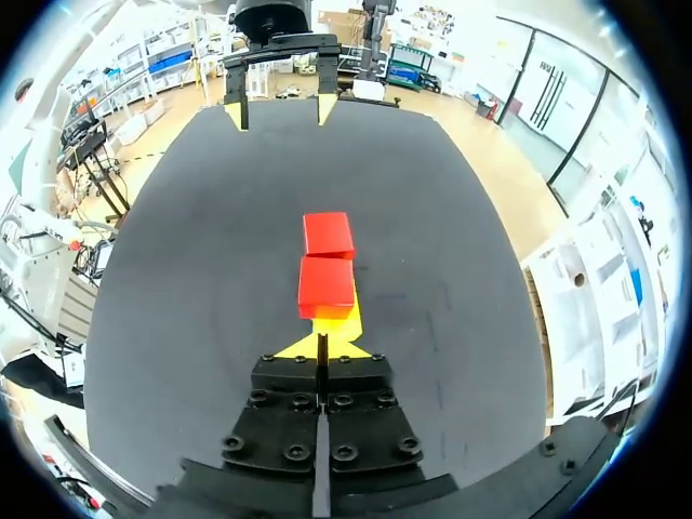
Input: How wide does the hand have to open to take the red cube seen at (328, 238)? Give it in cm. A rough figure will do.
Output: About 3 centimeters, judging by the image.
Input: What is the distance between the camera and the red cube seen at (328, 238)? Give it in cm. A rough figure will do.
Output: The depth is 14 centimeters.
